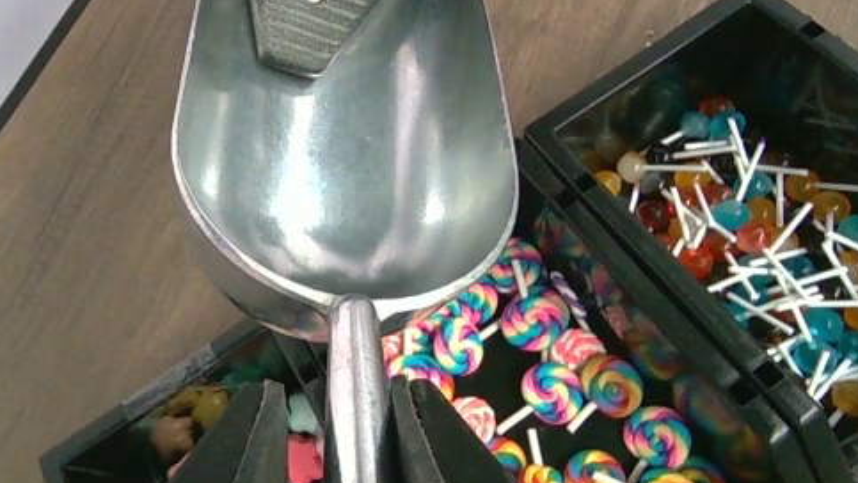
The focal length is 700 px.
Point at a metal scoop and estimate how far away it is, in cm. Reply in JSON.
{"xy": [349, 192], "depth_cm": 14.3}
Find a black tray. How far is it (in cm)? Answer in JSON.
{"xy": [750, 48], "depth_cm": 30.5}
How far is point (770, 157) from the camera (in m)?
0.320
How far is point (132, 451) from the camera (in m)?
0.299
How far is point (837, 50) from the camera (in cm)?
27.2
